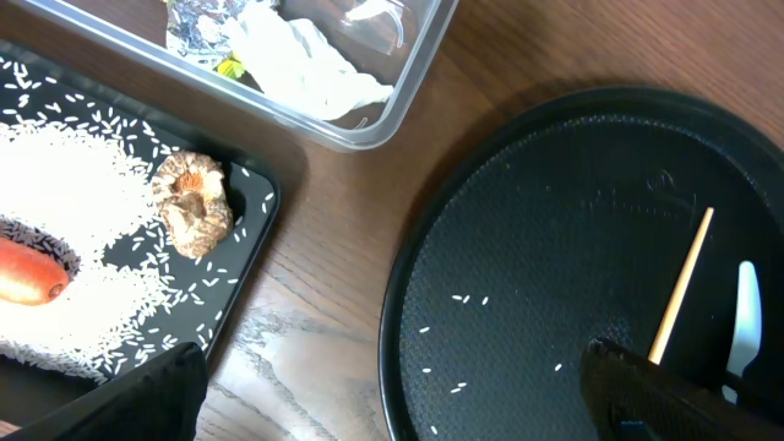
To line the gripper up with the crumpled white tissue, it should move 2.3 inches left and 2.1 inches up.
Horizontally, the small brown biscuit is offset from the gripper to the left.
Along the tool axis, the crumpled white tissue sits beyond the tool tip by 7.4 inches.
Measured along the approach axis, the fingertips are short of the small brown biscuit by 6.0 inches.
